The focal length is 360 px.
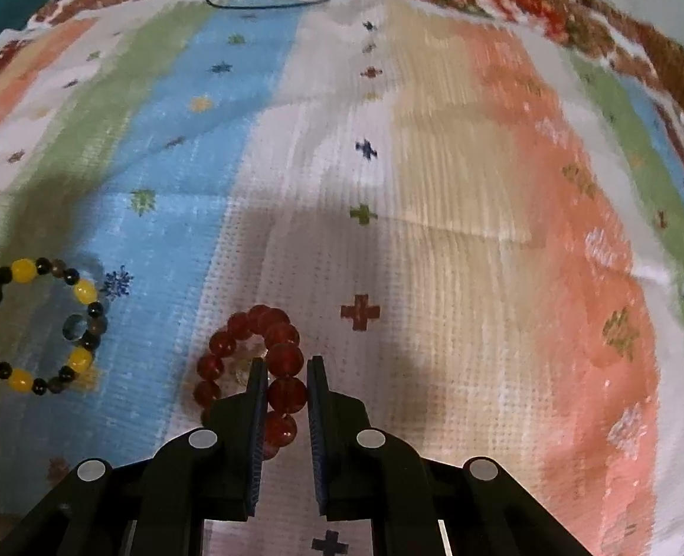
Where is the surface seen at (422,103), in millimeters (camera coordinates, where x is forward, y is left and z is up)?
(276, -71, 145)

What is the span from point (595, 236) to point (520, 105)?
0.157 meters

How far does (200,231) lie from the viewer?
200 millimetres

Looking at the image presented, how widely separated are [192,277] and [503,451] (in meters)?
0.190

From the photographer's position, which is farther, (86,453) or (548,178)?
(548,178)

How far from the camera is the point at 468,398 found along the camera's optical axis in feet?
0.552

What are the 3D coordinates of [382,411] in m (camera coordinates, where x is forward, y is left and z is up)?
(0.162, -0.020, -0.062)

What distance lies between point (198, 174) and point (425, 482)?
0.723 feet

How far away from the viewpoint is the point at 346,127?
24.7cm

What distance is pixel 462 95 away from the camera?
295 millimetres

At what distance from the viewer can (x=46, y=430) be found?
0.445ft

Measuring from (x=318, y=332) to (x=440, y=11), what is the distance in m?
0.496

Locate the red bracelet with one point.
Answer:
(235, 342)

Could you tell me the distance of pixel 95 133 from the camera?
241mm

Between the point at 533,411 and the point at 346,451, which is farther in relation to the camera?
the point at 533,411

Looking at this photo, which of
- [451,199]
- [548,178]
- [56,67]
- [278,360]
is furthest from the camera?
[56,67]

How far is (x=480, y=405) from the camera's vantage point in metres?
0.167

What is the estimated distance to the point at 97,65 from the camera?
297mm
